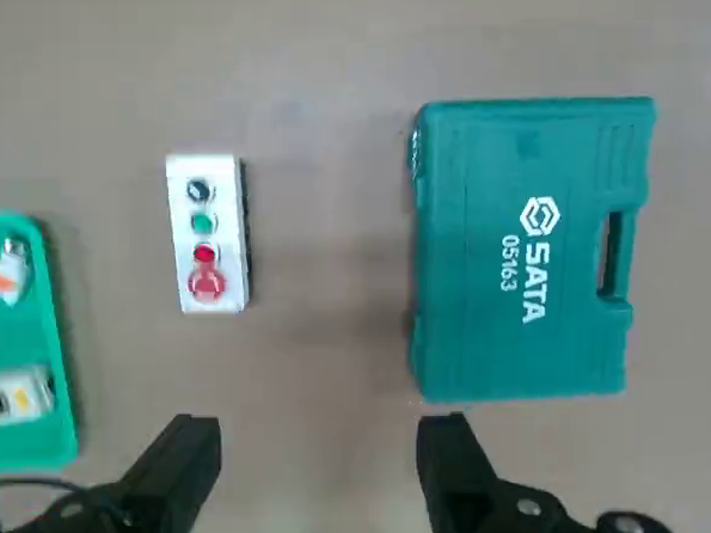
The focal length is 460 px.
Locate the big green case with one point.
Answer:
(527,345)

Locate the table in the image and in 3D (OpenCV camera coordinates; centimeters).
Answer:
(301, 57), at (-6.1, -23.6, 52.7)

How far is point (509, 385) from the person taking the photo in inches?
21.58

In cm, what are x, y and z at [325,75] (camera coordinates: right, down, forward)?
(-3.4, -21.8, 53.2)

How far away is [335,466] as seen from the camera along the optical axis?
25.32 inches

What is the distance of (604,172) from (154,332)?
1.859 ft

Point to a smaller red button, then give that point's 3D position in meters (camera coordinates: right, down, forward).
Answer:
(206, 255), at (-0.159, -0.012, 0.490)

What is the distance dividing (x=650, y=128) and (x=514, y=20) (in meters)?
0.191

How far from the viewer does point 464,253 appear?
512mm

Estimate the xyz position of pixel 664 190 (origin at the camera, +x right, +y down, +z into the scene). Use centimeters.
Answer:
(38.7, -9.5, 57.9)

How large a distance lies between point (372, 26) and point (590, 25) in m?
0.252

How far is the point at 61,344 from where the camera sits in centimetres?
56.9

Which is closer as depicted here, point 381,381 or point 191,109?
point 191,109

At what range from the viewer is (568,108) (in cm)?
48.6

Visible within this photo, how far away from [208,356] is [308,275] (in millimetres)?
172

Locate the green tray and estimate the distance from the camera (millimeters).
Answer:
(48, 432), 604 millimeters

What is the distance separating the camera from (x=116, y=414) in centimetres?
61.1

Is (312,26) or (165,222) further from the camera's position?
(165,222)

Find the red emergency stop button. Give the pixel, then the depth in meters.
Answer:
(207, 283), 0.489 meters

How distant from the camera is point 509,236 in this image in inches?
20.12

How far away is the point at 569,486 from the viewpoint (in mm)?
671

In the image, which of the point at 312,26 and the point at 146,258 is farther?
the point at 146,258
